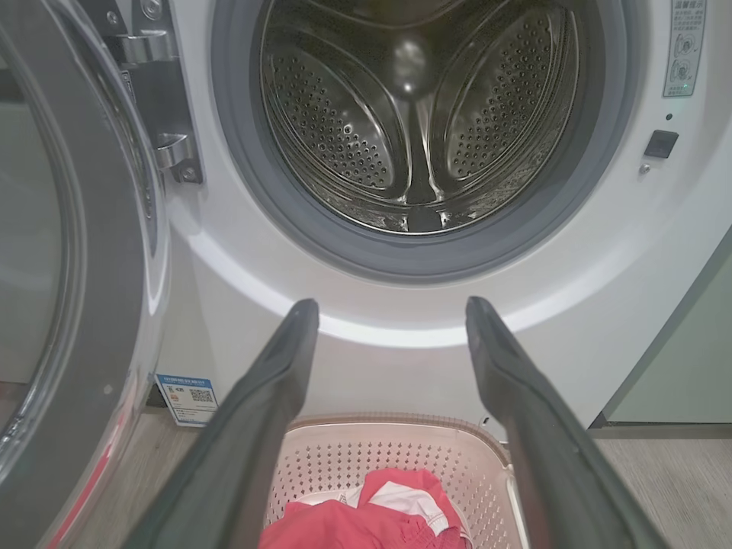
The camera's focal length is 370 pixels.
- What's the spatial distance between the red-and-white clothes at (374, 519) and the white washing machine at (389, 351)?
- 18.5 cm
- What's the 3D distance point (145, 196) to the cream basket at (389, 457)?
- 42.9 cm
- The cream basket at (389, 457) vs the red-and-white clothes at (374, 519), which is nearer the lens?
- The red-and-white clothes
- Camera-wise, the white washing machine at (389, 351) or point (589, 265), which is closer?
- Point (589, 265)
